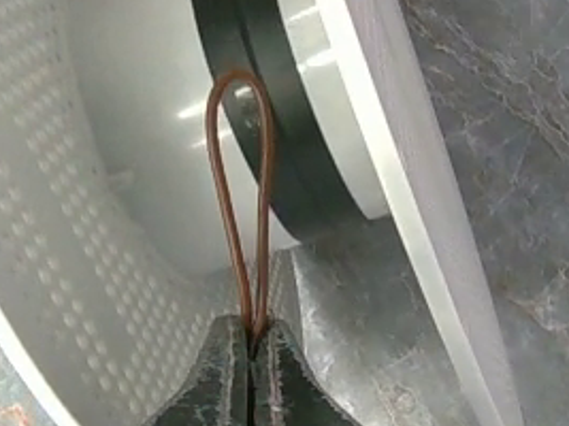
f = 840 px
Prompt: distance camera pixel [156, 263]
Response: Somewhere near 7.2in.

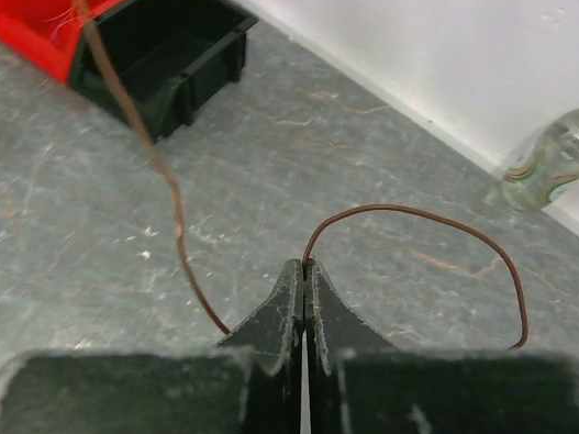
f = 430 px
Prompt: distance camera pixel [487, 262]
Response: Somewhere near 18.7in.

